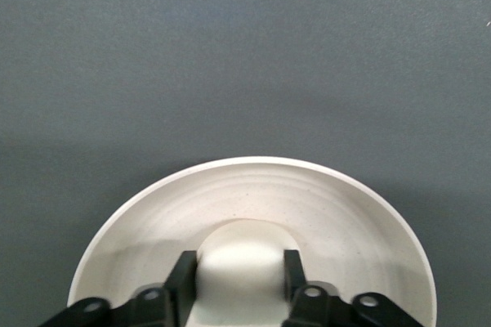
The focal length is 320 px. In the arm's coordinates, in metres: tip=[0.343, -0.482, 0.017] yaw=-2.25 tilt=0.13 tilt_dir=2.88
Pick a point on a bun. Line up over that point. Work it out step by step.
Bun: at (239, 260)
Spot straight below the gripper: (241, 281)
Offset right in the image ≈ 0.001 m
Offset up in the image ≈ 0.020 m
Image right, in the arm's axes = (cos(yaw), sin(yaw)) = (cos(-2.25), sin(-2.25)) = (-0.628, -0.778)
Image up, in the arm's axes = (-sin(yaw), cos(yaw)) = (0.778, -0.628)
Move = offset right × image right + offset up × image up = 0.001 × (-0.628, -0.778) + 0.020 × (0.778, -0.628) = (0.015, -0.013) m
Target = tip + move = (0.343, -0.482) + (0.015, -0.013) = (0.358, -0.495) m
Length of the move = √(0.015² + (-0.013)²) = 0.01985 m
Lined up before the move (within 0.02 m)? 0.01985 < 0.02, so yes
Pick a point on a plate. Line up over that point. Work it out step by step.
Plate: at (357, 215)
Spot straight below the gripper: (241, 281)
Offset right in the image ≈ 0.064 m
Offset up in the image ≈ 0.029 m
Image right, in the arm's axes = (cos(yaw), sin(yaw)) = (cos(-2.25), sin(-2.25)) = (-0.628, -0.778)
Image up, in the arm's axes = (-sin(yaw), cos(yaw)) = (0.778, -0.628)
Move = offset right × image right + offset up × image up = 0.064 × (-0.628, -0.778) + 0.029 × (0.778, -0.628) = (-0.018, -0.068) m
Target = tip + move = (0.343, -0.482) + (-0.018, -0.068) = (0.325, -0.550) m
Length of the move = √((-0.018)² + (-0.068)²) = 0.070 m
Lined up before the move (within 0.02 m)? 0.070 ≥ 0.02, so no
